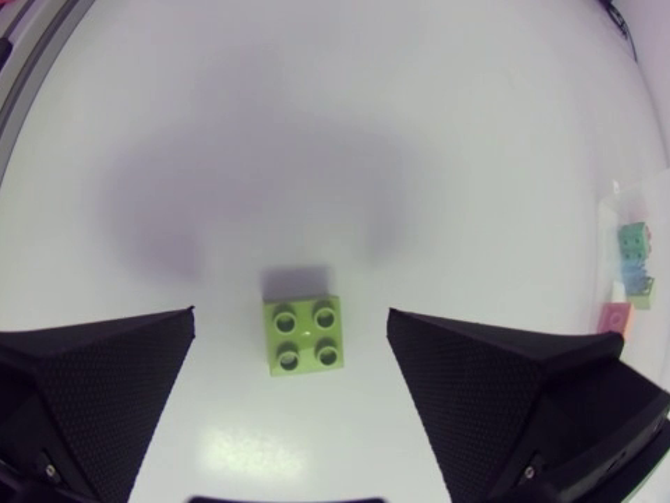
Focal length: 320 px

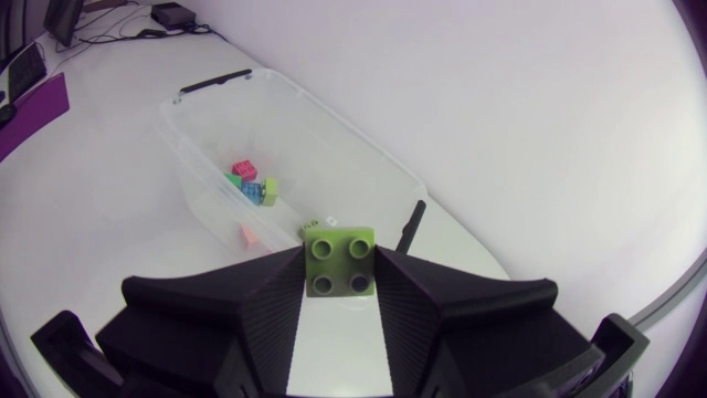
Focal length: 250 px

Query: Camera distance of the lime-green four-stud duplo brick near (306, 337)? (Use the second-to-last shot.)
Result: Around 13.0 centimeters.
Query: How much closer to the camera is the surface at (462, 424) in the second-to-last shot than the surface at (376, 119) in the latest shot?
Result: 53.4 centimeters.
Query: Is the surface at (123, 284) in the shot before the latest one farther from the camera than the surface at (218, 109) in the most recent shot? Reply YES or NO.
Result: NO.
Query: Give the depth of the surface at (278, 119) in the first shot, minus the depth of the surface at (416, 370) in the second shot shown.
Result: 10.0 centimeters.
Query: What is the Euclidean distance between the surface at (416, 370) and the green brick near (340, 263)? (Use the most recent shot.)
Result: Around 6.2 centimeters.
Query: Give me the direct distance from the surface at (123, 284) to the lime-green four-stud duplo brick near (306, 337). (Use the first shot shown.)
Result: Around 9.0 centimeters.
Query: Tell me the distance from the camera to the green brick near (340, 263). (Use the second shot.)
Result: Around 10.6 centimeters.
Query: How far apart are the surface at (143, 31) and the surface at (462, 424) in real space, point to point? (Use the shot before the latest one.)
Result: Around 23.5 centimeters.
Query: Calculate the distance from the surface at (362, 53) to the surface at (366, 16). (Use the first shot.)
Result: Around 3.7 centimeters.
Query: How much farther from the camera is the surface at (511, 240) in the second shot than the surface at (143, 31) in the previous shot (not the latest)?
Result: 42.7 centimeters.
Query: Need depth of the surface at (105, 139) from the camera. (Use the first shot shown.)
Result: Around 12.5 centimeters.
